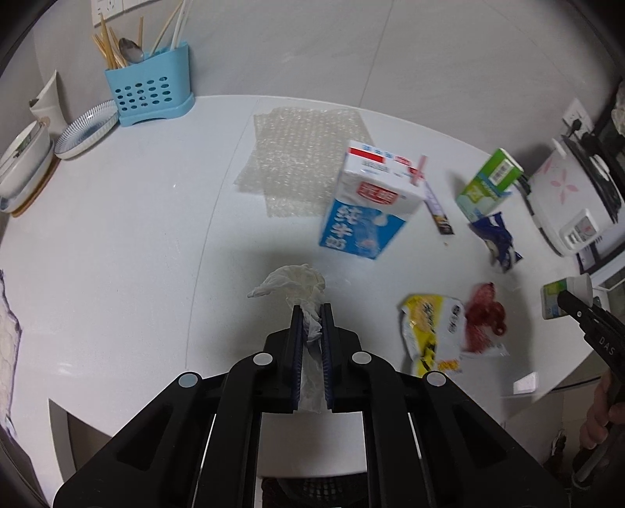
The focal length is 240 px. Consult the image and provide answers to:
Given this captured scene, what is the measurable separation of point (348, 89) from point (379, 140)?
0.413 ft

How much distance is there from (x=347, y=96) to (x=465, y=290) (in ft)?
1.279

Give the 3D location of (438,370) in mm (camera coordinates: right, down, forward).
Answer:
(126, 111, 194)

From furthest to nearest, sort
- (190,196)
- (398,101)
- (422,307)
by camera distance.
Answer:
1. (398,101)
2. (190,196)
3. (422,307)

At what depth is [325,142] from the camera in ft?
1.068

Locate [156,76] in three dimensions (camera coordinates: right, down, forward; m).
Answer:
(-0.249, -0.291, 0.245)

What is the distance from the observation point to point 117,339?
0.560ft

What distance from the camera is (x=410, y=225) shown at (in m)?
0.284

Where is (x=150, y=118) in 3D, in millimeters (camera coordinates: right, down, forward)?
(-299, -260, 322)

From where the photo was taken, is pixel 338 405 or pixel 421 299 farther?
pixel 421 299

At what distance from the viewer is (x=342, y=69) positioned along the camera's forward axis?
0.329m

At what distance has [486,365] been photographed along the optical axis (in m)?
0.212

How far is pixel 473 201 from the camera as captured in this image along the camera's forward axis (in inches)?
11.40

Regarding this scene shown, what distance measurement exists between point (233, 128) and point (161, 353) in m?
0.322

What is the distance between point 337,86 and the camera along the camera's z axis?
0.362 meters

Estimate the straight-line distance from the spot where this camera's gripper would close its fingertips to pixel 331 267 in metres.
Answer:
0.115

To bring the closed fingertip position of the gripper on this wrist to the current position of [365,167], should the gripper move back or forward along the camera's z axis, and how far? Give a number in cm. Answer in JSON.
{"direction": "forward", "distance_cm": 2.8}

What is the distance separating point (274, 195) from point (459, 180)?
0.328m

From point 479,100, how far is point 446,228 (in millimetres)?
332

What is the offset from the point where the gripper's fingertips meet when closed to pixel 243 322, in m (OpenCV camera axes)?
(-0.058, 0.023, 0.073)

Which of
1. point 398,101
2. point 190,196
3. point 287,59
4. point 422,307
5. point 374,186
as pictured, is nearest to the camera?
point 374,186

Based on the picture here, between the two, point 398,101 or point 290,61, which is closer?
point 290,61

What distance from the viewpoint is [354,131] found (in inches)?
13.61

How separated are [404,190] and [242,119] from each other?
30.7 centimetres

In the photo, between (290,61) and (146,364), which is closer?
(146,364)

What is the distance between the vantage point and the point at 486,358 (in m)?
0.216

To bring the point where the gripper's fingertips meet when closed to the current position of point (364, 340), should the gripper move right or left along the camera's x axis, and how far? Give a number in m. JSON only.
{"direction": "right", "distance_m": 0.051}
